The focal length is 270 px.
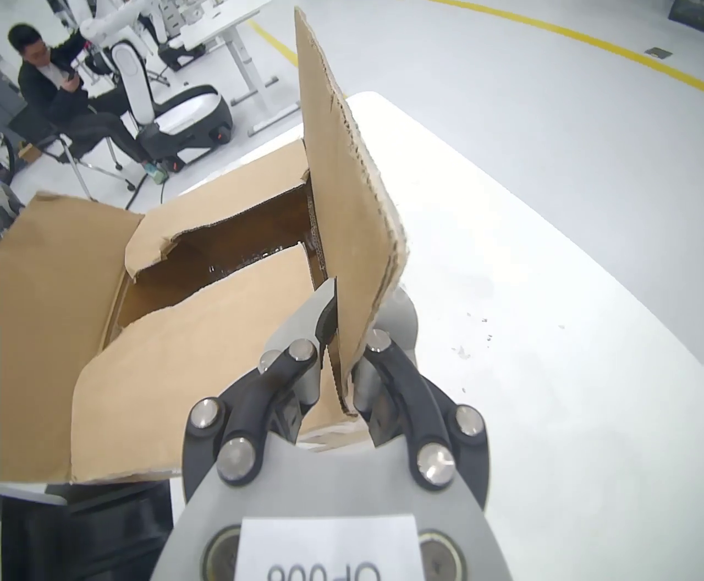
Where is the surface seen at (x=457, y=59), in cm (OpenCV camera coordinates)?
(77.3, -151.5, 167.1)

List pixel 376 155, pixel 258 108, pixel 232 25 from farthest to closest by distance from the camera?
1. pixel 258 108
2. pixel 232 25
3. pixel 376 155

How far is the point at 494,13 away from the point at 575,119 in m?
1.486

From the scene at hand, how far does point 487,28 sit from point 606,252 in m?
1.987

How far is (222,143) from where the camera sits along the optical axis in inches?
73.10

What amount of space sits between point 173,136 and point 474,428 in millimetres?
2185

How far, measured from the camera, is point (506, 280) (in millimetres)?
317

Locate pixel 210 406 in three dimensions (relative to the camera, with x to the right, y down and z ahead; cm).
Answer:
(-3.5, 3.3, 6.9)

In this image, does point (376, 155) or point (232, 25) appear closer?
point (376, 155)

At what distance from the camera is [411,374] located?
75mm

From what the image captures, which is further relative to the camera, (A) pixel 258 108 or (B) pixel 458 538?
(A) pixel 258 108

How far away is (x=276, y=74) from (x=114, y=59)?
4.171ft

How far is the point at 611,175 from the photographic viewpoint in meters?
0.979

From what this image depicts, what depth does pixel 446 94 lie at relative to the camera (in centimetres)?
152.8

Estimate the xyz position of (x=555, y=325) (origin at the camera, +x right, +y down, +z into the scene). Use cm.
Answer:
(23.3, 4.7, 27.6)

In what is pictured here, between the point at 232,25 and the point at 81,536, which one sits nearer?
the point at 81,536

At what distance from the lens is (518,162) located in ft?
3.783

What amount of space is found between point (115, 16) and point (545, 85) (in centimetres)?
231.7

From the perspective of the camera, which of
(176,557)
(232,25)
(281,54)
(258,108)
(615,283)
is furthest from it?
(281,54)

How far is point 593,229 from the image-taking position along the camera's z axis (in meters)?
0.913

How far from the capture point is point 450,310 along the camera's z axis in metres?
0.322

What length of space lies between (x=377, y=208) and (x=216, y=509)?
7.0 centimetres

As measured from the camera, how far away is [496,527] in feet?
0.707
